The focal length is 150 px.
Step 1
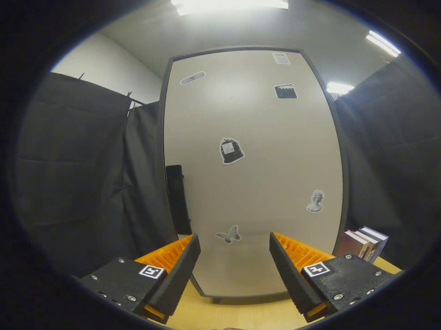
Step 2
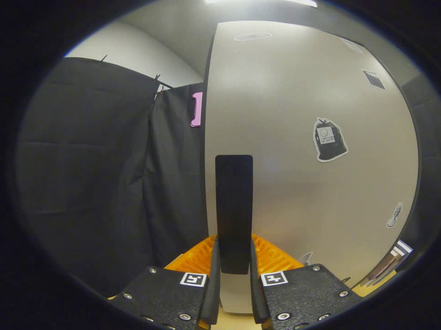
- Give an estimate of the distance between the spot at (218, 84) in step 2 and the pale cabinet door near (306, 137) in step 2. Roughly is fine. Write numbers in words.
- one hundred sixteen millimetres
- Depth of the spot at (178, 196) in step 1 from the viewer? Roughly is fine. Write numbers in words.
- two hundred forty millimetres
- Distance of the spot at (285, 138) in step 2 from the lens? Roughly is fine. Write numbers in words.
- one hundred thirty-three millimetres
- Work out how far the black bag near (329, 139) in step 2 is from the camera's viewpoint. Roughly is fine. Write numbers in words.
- one hundred nineteen millimetres
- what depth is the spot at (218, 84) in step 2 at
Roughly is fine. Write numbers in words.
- one hundred forty-nine millimetres
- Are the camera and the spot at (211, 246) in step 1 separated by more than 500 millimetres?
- nope
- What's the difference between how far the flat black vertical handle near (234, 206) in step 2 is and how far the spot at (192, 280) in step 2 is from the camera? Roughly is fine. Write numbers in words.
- fifty-three millimetres
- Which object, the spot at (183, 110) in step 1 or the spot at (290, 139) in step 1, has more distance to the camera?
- the spot at (183, 110) in step 1
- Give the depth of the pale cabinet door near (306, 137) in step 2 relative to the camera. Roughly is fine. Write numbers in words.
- one hundred twenty-seven millimetres
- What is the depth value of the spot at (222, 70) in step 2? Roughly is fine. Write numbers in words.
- one hundred forty-eight millimetres
